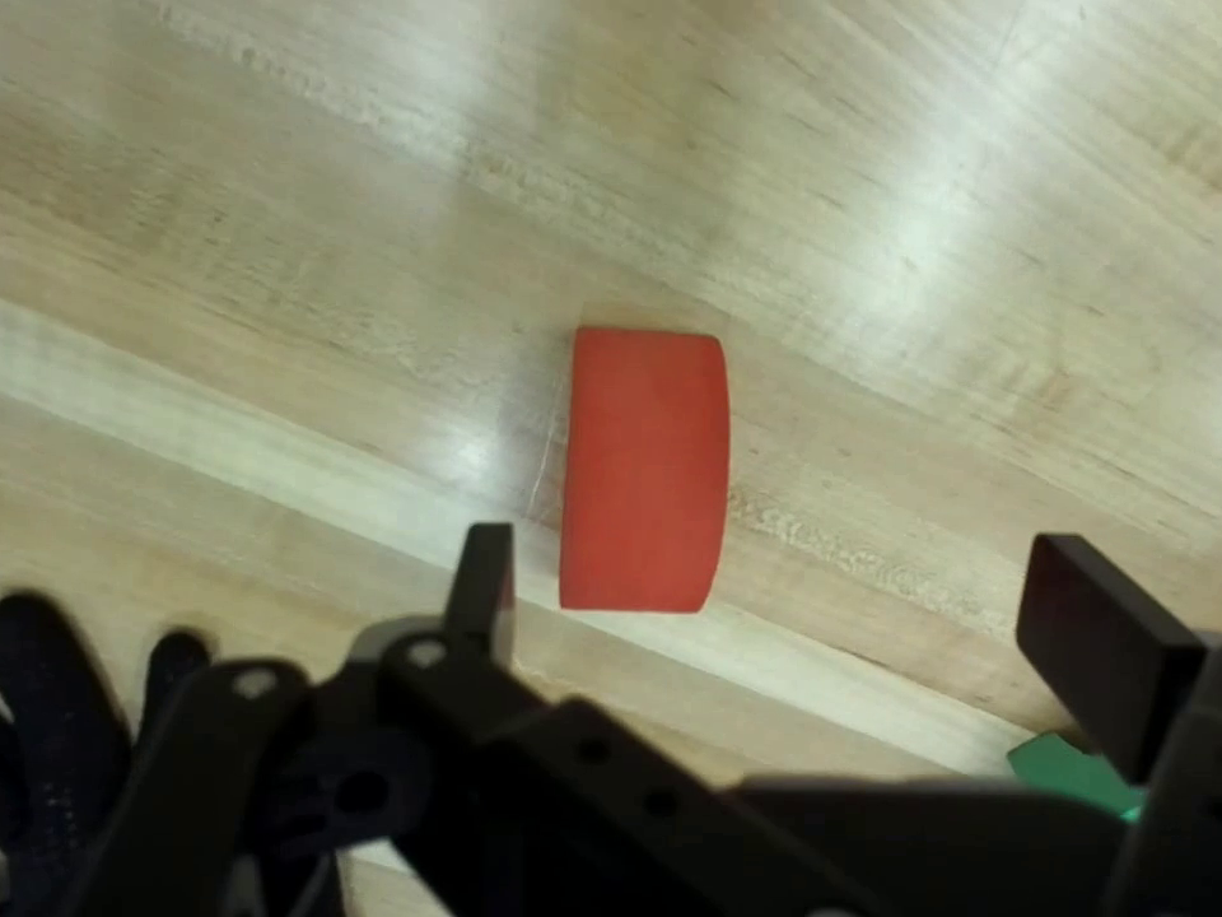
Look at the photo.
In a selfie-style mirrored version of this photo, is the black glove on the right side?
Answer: Yes.
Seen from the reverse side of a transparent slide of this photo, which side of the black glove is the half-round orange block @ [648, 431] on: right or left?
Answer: Left.
